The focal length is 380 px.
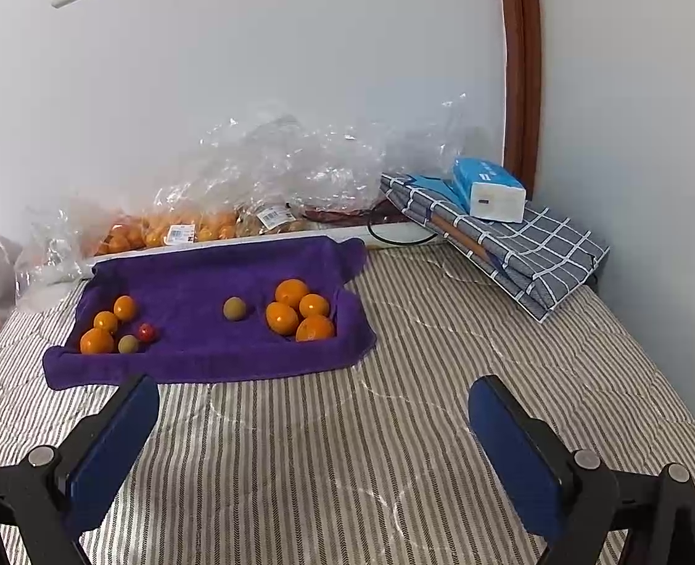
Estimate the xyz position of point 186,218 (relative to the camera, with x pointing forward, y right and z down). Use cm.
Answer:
(59.3, -27.0, -10.8)

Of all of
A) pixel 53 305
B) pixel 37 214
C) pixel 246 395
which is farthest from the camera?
pixel 53 305

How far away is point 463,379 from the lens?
357 millimetres

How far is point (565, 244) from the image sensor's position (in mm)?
492

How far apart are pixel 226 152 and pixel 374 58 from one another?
307 millimetres

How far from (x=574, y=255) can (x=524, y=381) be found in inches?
9.21

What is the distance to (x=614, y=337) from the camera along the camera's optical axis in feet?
1.253

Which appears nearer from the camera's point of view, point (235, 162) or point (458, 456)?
point (458, 456)

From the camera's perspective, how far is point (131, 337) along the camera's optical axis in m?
0.384

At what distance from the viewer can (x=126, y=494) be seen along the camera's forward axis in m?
0.251

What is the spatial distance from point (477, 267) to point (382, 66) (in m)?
0.380

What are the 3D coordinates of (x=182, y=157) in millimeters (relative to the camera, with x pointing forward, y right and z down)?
(596, -288, -220)

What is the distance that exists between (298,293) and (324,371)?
101mm

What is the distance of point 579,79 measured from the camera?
0.477 metres

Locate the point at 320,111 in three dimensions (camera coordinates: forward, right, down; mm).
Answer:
(611, -42, -296)

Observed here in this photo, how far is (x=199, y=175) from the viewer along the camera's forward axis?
0.610m

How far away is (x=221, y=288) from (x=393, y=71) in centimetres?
46.7

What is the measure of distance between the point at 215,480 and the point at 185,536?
5.8cm

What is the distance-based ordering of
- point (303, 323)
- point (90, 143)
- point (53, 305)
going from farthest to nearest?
point (90, 143), point (53, 305), point (303, 323)

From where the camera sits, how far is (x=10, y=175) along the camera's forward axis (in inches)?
20.50

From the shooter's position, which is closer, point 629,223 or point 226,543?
point 226,543

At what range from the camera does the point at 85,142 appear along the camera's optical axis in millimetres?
540

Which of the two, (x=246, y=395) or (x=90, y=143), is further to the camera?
(x=90, y=143)
